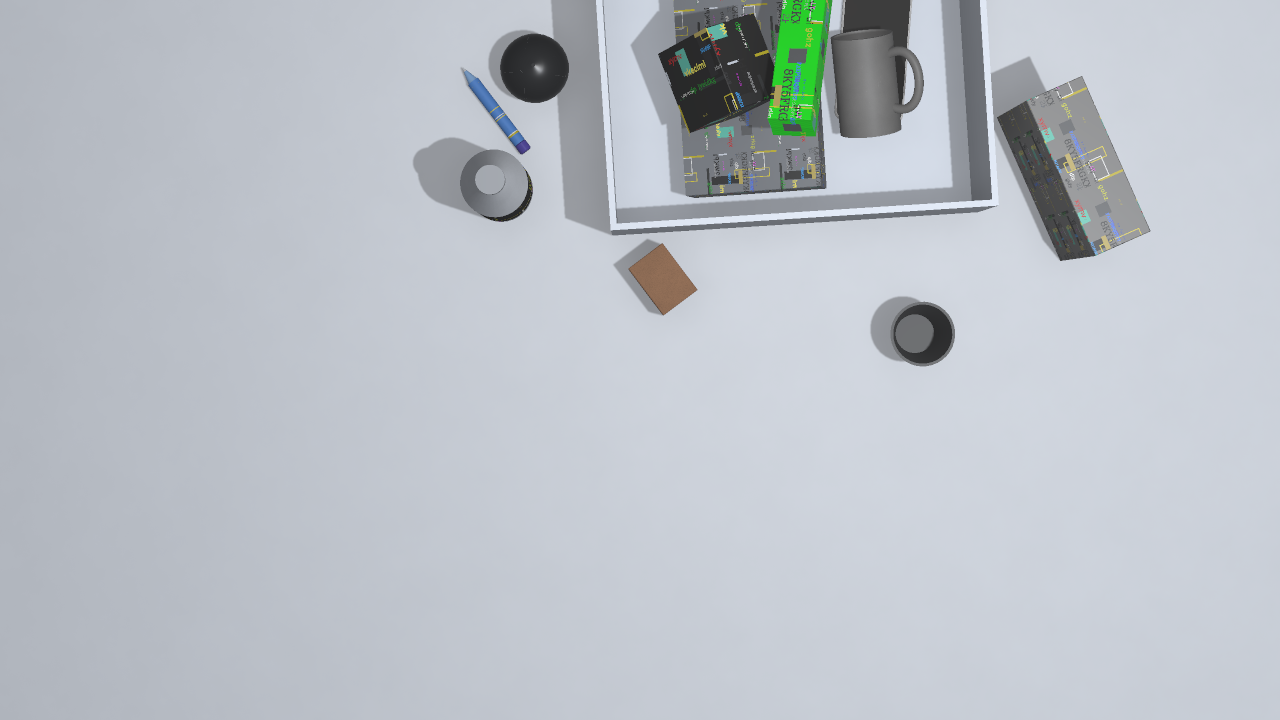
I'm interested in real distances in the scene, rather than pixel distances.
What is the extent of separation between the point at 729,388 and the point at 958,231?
30.3 cm

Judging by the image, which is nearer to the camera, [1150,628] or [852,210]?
[852,210]

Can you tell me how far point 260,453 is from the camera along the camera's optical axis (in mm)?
2918

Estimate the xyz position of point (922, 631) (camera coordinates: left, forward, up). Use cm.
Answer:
(-30.9, 292.1, -29.7)

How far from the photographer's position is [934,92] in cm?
290.9

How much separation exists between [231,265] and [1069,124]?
0.918m

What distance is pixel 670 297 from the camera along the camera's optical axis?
9.365ft

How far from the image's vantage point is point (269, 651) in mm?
2921

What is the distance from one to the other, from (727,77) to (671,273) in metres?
0.240

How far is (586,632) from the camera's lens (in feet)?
9.583

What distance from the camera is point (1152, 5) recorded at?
2911 millimetres

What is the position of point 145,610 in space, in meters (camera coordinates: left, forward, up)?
(0.541, 2.921, -0.274)

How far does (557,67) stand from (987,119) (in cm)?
46.2

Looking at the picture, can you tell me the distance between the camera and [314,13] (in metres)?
2.911

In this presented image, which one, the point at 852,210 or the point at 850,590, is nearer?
the point at 852,210

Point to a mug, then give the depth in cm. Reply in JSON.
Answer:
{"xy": [871, 82], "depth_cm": 282.9}

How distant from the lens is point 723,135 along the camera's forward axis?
2843mm
